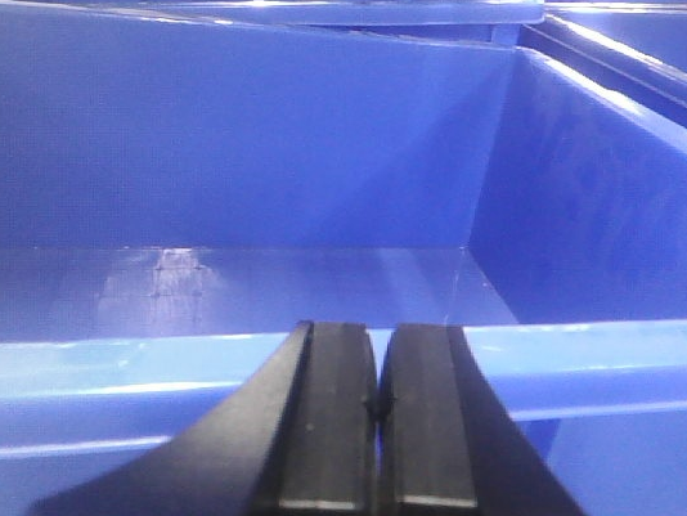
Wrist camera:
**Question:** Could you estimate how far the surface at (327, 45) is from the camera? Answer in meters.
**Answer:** 0.421 meters.

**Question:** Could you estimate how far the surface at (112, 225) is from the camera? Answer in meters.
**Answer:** 0.465 meters.

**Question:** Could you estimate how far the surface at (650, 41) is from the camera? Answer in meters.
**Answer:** 0.585 meters.

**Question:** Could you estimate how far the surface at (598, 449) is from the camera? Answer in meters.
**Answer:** 0.174 meters.

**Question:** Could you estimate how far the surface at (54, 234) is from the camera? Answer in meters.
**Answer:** 0.463 meters.

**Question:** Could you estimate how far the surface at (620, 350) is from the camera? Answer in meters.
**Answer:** 0.140 meters.

